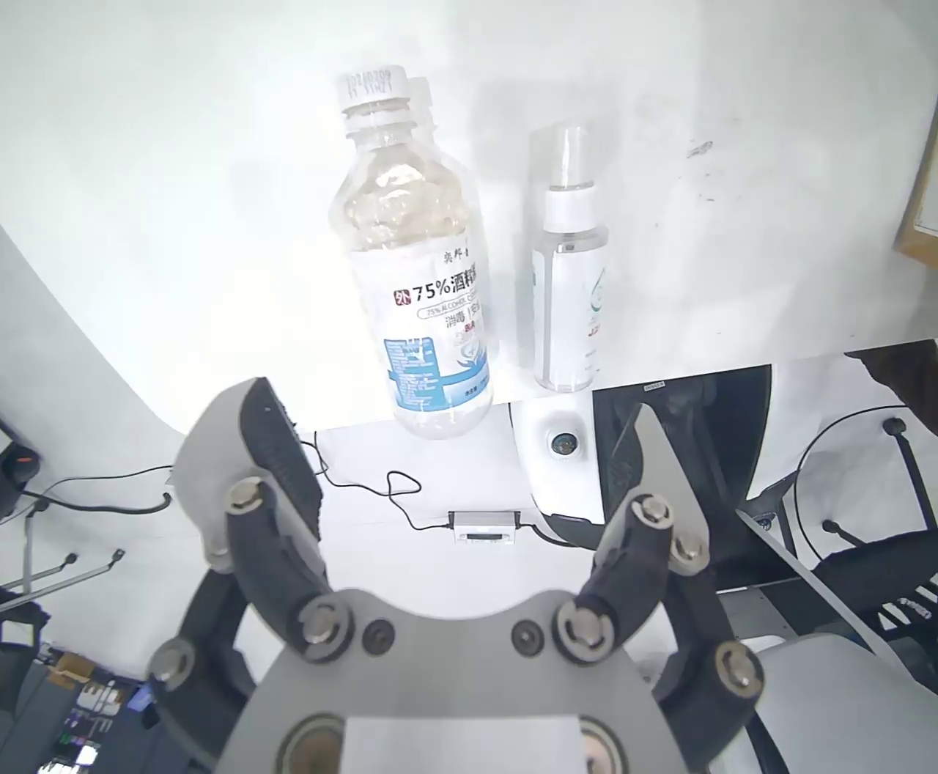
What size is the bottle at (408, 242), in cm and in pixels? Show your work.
Physical size ~ 17.6 cm
Opposite edges: (352, 72), (470, 428)
Size in the image = sqrt((470 - 352)**2 + (428 - 72)**2) = 375 px
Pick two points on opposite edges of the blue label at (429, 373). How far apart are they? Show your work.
Physical size ~ 5.7 cm
Opposite edges: (389, 376), (488, 371)
Size in the image = sqrt((488 - 389)**2 + (376 - 371)**2) = 99 px
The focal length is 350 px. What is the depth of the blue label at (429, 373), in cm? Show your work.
Depth = focal length * physical size / size in the image = 350 * 5.7 / 99 = 20.2 cm
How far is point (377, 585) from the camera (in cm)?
171.1
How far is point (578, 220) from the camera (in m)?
0.167
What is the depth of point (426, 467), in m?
1.249
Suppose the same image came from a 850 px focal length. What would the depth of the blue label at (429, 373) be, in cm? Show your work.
Depth = focal length * physical size / size in the image = 850 * 5.7 / 99 = 48.9 cm
